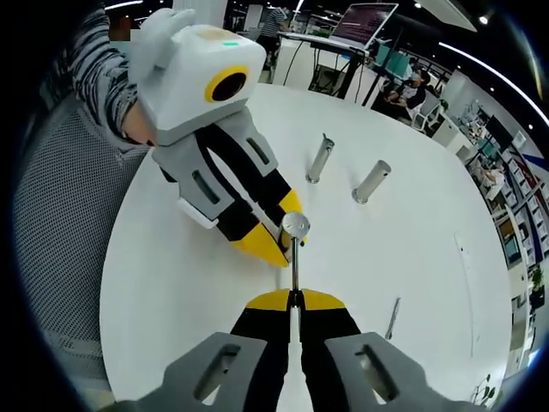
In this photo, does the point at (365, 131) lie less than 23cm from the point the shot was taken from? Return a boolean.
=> false
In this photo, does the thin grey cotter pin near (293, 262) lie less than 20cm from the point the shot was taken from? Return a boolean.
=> true
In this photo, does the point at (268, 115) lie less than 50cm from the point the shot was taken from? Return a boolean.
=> true
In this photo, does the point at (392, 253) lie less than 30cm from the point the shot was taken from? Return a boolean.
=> true
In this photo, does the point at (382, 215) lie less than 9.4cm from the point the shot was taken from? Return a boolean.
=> false
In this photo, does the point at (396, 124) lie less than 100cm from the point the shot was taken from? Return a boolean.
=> true
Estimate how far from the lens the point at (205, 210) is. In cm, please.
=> 10.9
